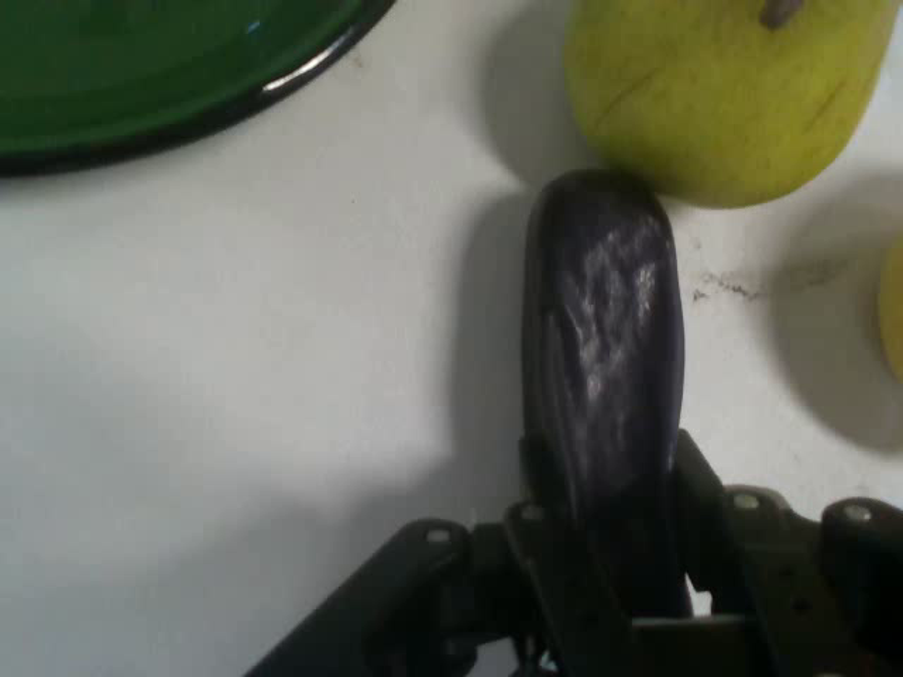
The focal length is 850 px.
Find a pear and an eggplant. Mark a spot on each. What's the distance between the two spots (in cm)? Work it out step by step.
Pear: at (723, 102), depth ≈ 17.3 cm
Eggplant: at (603, 318), depth ≈ 18.0 cm
Offset across the image ≈ 4.9 cm
Depth offset = 18.0 - 17.3 = 0.7 cm
Distance = sqrt(offset across the image^2 + depth offset^2) = sqrt(4.9^2 + 0.7^2) = 4.9 cm
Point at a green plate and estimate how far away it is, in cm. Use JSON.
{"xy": [105, 78], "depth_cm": 19.8}
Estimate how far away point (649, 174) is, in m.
0.195
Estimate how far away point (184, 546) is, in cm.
20.0
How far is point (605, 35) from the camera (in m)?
0.185
